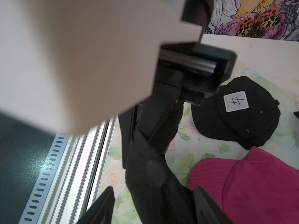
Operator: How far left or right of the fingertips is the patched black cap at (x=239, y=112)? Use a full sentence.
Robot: The lateral move that lines the hand up with the patched black cap at (x=239, y=112) is 21.5 centimetres right.
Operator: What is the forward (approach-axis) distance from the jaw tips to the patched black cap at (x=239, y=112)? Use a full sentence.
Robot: Counting only the direction the gripper points, the patched black cap at (x=239, y=112) is ahead of the jaw tips by 22.8 centimetres.
